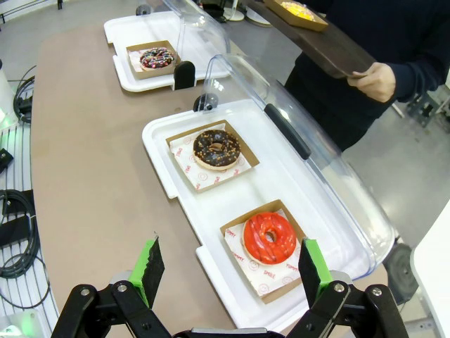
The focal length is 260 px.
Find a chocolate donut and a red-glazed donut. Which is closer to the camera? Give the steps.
Chocolate donut: at (216, 147), depth ≈ 49.4 cm
Red-glazed donut: at (263, 225), depth ≈ 41.1 cm
Comparison: 41.1 < 49.4
Answer: red-glazed donut
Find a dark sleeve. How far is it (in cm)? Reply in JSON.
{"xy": [420, 75], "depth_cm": 40.9}
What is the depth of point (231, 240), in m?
0.411
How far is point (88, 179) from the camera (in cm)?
43.9
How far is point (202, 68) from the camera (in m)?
0.675
